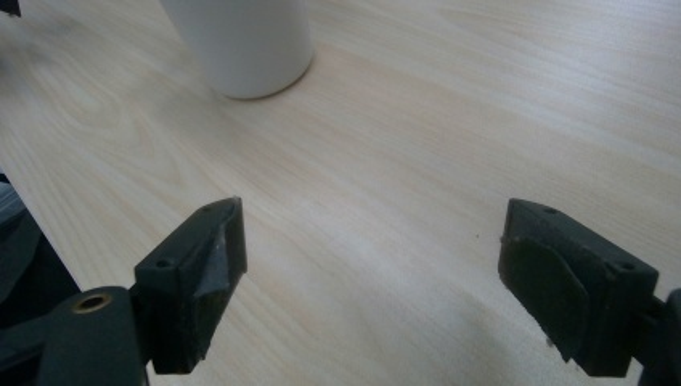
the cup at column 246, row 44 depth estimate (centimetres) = 18.0
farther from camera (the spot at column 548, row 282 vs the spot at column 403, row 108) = spot at column 403, row 108
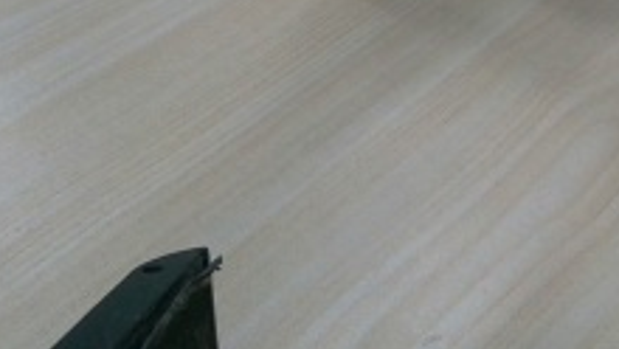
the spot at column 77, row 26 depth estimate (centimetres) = 21.6
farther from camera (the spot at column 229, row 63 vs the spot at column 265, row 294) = spot at column 229, row 63
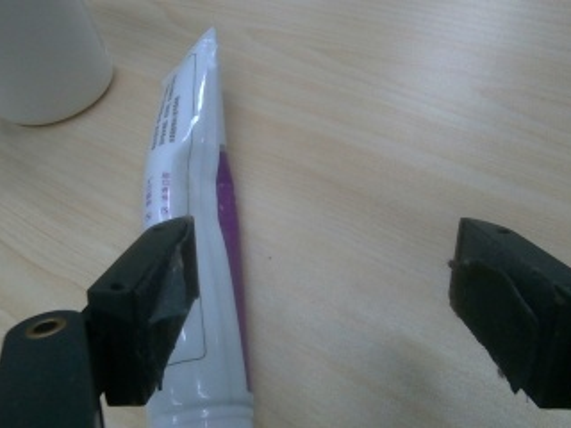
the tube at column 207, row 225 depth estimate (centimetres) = 13.7
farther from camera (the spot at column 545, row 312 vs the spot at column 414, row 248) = spot at column 414, row 248
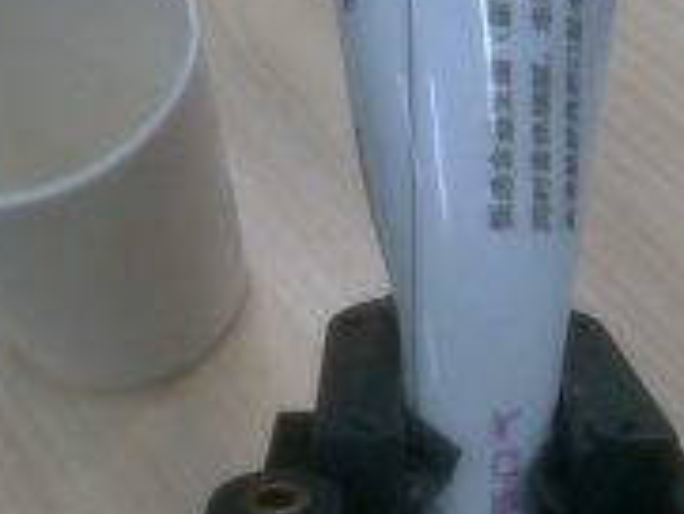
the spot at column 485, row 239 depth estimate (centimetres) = 7.4
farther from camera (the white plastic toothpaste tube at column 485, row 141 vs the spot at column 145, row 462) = spot at column 145, row 462
